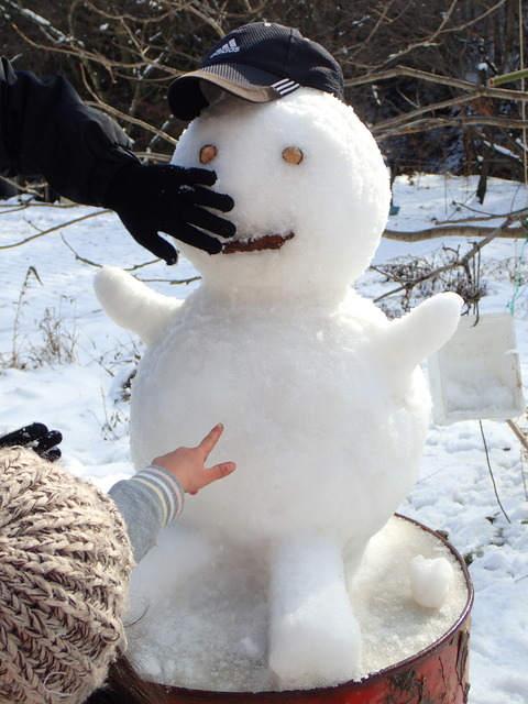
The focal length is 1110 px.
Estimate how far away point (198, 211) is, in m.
1.614
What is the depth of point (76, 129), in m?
1.796
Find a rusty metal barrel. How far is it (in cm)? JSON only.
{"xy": [386, 683], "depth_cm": 155.0}
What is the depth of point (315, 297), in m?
1.751
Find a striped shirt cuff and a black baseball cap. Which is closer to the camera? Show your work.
Striped shirt cuff: pixel (163, 491), depth ≈ 148.4 cm
Black baseball cap: pixel (257, 68), depth ≈ 169.1 cm
Compare the depths: 148.4 < 169.1
Answer: striped shirt cuff
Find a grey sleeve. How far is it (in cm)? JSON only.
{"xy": [147, 505], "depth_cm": 145.9}
